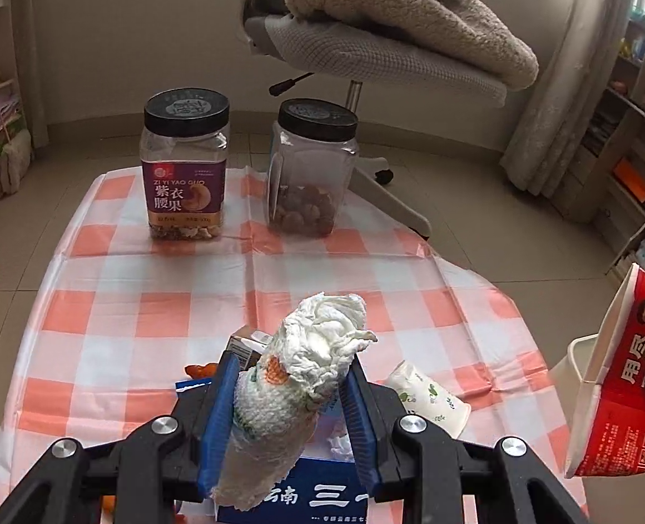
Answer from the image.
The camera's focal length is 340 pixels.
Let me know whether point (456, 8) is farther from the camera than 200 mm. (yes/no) yes
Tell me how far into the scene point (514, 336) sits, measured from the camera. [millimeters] Depth: 411 mm.
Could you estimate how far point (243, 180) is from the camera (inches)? Looks like 20.2 in.
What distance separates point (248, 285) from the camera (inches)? Point (248, 285) sits about 14.8 in away.
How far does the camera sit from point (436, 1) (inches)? It's roughly 16.3 in from the lens.
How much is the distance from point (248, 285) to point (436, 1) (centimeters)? approx 52.8 cm
